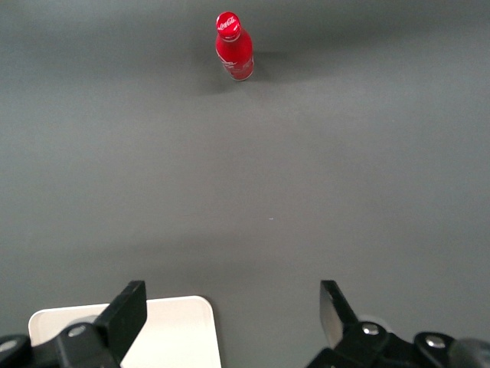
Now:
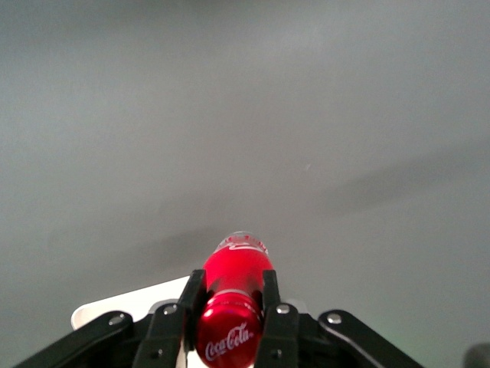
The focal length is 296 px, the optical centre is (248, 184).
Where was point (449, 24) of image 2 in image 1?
[406, 118]
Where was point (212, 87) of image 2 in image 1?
[200, 136]
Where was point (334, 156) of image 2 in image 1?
[297, 213]
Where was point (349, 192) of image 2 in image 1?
[307, 248]
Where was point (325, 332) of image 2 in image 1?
on the gripper
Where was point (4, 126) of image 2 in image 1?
[22, 137]
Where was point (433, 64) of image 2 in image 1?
[392, 148]
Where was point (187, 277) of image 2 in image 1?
[147, 301]
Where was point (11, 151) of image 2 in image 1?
[22, 159]
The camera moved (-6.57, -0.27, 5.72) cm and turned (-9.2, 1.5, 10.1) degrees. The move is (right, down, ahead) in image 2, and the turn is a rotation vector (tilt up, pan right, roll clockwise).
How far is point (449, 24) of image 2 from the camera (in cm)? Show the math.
Same point in image 1: (406, 118)
Lens distortion: small
Corrected for the turn = (406, 118) rotated by (9.2, -1.5, -10.1) degrees = (386, 39)
Parallax in x = 386 - 449 = -63 px
Pixels from centre = 386 - 248 = 138 px
Depth = (focal length * move right - pixels from centre * move ahead) / parallax = (296 * (-6.57) - 138 * 5.72) / (-63) = (-1944.72 - 789.36) / (-63) = -2734.08 / (-63) = 43.4 cm
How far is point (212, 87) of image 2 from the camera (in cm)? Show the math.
Same point in image 1: (200, 136)
Lens distortion: small
Corrected for the turn = (200, 136) rotated by (9.2, -1.5, -10.1) degrees = (178, 96)
Parallax in x = 178 - 212 = -34 px
Pixels from centre = 178 - 248 = -70 px
Depth = (focal length * move right - pixels from centre * move ahead) / parallax = (296 * (-6.57) - (-70) * 5.72) / (-34) = (-1944.72 - (-400.4)) / (-34) = -1544.32 / (-34) = 45.4 cm
